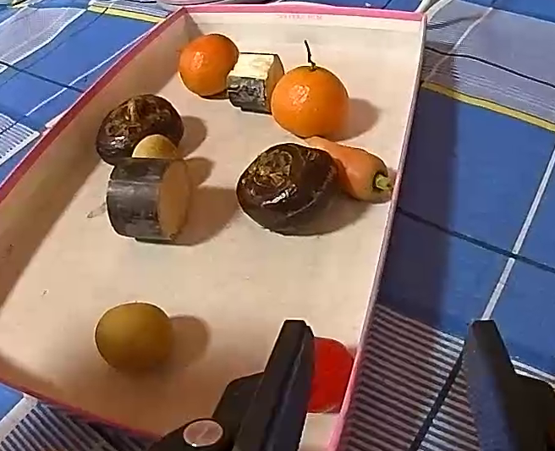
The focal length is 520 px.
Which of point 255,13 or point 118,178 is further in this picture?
point 255,13

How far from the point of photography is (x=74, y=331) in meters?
0.206

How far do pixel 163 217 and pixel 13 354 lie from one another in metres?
0.091

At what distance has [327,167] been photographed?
0.719ft

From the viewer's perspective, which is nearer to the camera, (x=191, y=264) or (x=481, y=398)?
(x=481, y=398)

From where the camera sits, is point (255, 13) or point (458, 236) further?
point (255, 13)

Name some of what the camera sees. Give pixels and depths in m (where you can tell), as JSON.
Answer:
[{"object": "pink tray", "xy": [392, 198]}, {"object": "small yellow-brown fruit", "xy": [134, 335], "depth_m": 0.178}]

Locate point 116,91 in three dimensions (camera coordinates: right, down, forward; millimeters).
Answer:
(-105, -82, 313)

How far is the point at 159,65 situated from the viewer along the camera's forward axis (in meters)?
0.350

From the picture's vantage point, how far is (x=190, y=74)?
30.4cm

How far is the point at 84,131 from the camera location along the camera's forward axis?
28.8 centimetres

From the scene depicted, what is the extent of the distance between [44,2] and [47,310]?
52.3cm

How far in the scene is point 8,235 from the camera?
23.9 centimetres

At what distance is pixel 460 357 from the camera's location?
17.9 centimetres

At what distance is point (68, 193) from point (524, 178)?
243mm

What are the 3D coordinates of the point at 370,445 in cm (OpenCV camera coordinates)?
(2.8, 7.3, 16.0)

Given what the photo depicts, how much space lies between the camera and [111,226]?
0.248m

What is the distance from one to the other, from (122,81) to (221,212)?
13.5 cm
